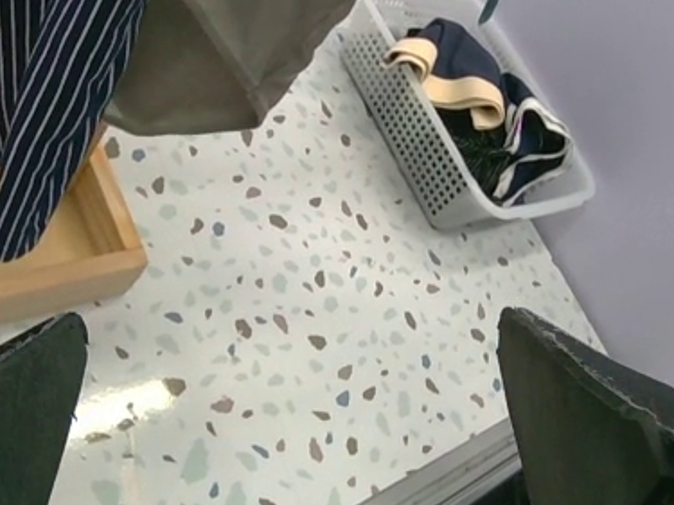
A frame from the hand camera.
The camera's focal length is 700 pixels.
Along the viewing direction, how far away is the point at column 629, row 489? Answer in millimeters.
88 millimeters
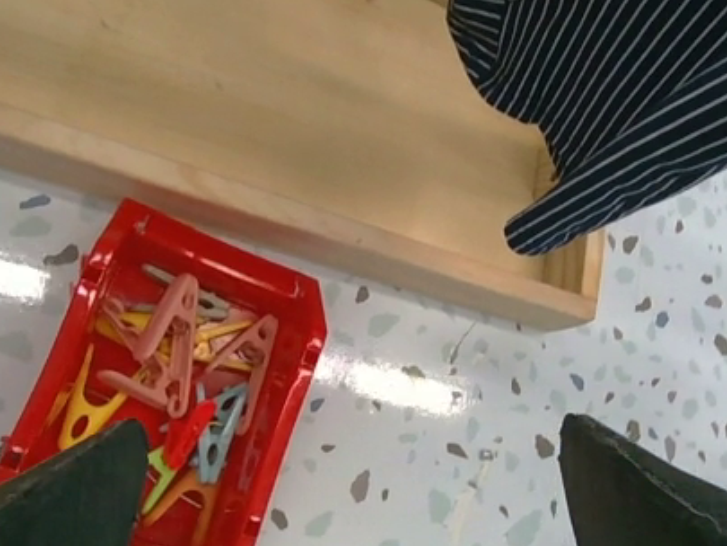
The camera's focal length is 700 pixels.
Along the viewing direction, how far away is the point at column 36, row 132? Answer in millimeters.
359 millimeters
